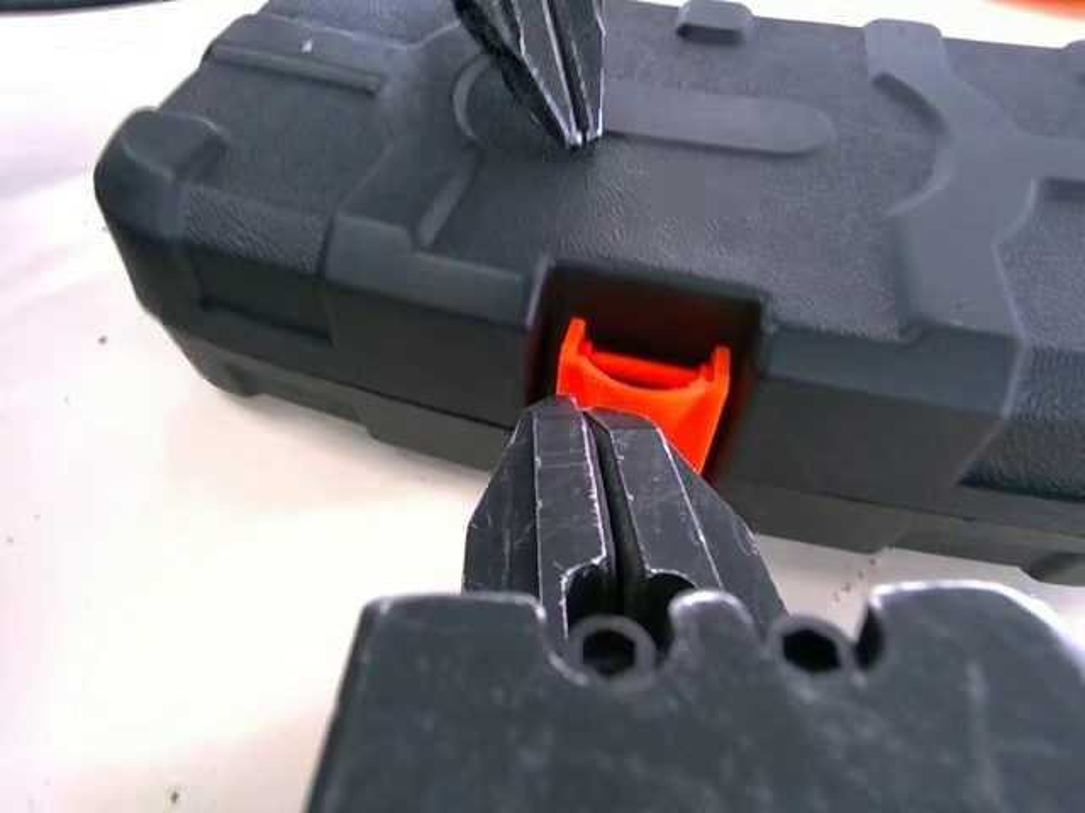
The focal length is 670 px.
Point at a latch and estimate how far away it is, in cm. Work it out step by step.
Location: (645, 365)
Edges: (558, 359), (722, 414)
Apparent size = √((722 - 558)² + (414 - 359)²) = 173 px
Real size ≈ 3.0 cm
Depth = focal length × real size / apparent size = 670 × 3.0 / 173 = 11.6 cm
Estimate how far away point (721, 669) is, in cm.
4.9
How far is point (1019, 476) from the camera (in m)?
0.115
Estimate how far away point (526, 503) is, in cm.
7.0
